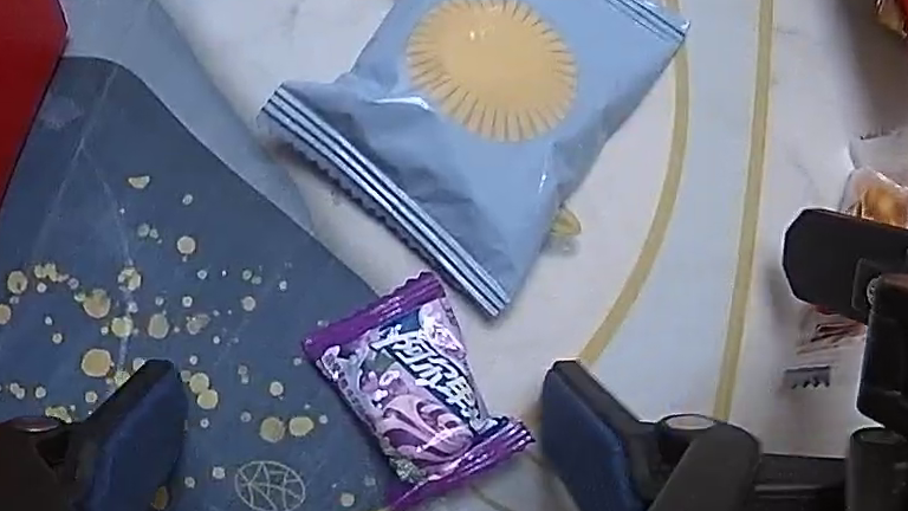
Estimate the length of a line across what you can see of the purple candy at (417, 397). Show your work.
Physical size ≈ 3.8 cm
Opposite edges: (366, 308), (466, 480)
Size in the image = √((466 − 366)² + (480 − 308)²) = 199 px
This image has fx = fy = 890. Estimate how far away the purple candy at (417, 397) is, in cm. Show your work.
Distance = focal length × physical size / size in the image = 890 × 3.8 / 199 = 17.0 cm
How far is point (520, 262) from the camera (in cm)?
17.0
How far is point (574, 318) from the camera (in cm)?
17.7
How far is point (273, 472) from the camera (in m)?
0.161
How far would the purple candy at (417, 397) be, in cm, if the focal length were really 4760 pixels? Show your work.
Distance = focal length × physical size / size in the image = 4760 × 3.8 / 199 = 90.9 cm
